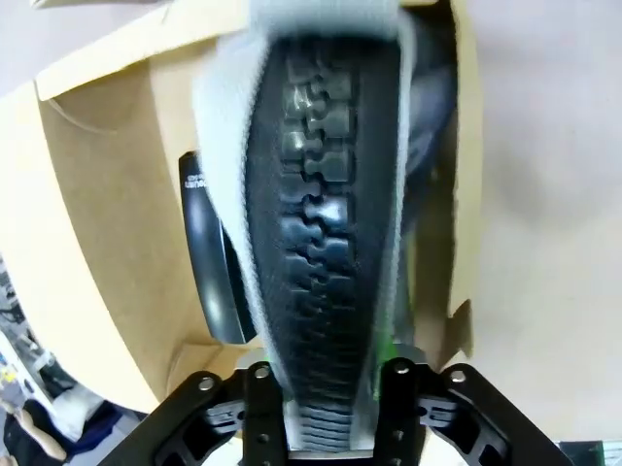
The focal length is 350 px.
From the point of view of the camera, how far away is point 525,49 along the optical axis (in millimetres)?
124

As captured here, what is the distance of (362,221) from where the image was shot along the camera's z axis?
0.071 metres

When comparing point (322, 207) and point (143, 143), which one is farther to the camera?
point (143, 143)

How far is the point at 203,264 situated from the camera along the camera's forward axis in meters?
0.189

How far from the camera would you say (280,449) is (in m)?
0.079

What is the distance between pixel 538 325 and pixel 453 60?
17.6 centimetres

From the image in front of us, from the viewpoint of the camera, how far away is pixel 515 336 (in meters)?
0.193

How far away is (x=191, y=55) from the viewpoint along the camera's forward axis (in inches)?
7.10

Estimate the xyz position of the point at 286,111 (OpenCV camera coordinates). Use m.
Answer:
(-0.005, -0.024, 0.064)

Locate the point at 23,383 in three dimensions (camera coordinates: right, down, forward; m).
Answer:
(-1.677, 0.836, 1.461)

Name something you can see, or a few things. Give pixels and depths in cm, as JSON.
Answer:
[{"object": "grey pouch", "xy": [322, 193], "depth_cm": 6.8}]

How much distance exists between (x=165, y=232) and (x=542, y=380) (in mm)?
284

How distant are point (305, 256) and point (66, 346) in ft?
0.916

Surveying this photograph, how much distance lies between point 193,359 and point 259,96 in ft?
0.790

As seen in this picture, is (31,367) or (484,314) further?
(31,367)

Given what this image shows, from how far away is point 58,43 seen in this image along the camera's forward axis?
0.210 meters

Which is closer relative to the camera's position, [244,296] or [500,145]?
[500,145]

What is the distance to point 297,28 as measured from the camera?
5.9 cm
